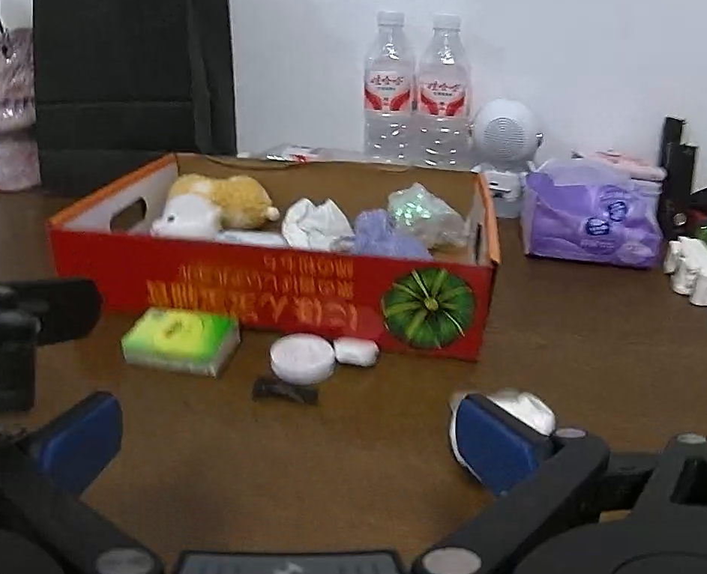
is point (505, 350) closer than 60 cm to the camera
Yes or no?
yes
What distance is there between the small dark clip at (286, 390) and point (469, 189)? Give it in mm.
302 mm
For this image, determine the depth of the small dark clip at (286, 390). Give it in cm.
32.4 cm
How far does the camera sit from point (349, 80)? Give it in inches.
26.2 in
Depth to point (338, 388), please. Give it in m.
0.336 m
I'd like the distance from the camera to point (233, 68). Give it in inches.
26.8 in
